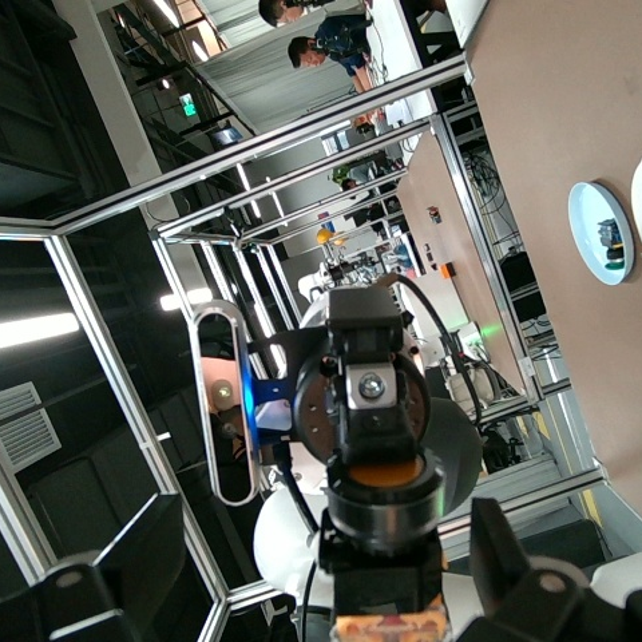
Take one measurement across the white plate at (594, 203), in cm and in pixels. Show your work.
Physical span ≈ 17.5 cm
Opposite edges: (584, 182), (618, 282)
Span in the image = √((618 − 584)² + (282 − 182)²) = 106 px
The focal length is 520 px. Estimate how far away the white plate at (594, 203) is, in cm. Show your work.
Distance = focal length × physical span ÷ span in the image = 520 × 17.5 ÷ 106 = 85.8 cm
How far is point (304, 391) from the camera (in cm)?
29.9
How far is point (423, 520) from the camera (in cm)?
25.0
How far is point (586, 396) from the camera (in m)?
1.314
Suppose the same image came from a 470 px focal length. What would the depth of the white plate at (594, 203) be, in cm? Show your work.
Distance = focal length × physical span ÷ span in the image = 470 × 17.5 ÷ 106 = 77.6 cm
